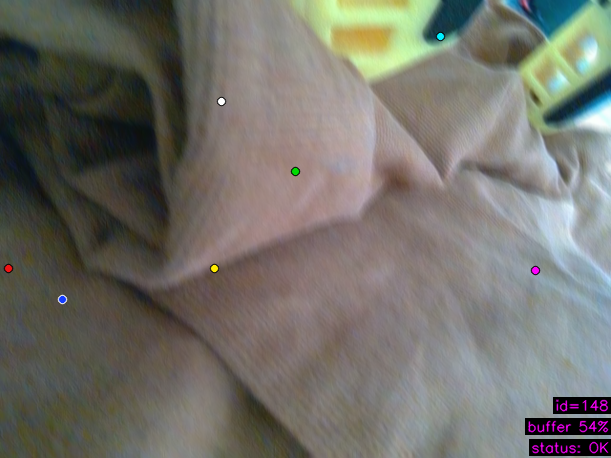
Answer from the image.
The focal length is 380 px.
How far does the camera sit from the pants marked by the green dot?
2.4 inches
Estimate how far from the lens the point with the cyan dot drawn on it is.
2.4 inches
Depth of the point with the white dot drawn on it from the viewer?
1.9 inches
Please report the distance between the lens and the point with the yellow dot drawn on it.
2.8 inches
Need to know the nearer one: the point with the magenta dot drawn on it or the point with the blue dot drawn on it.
the point with the blue dot drawn on it
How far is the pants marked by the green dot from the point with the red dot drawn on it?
1.9 inches
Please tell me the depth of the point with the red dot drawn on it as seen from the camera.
2.3 inches
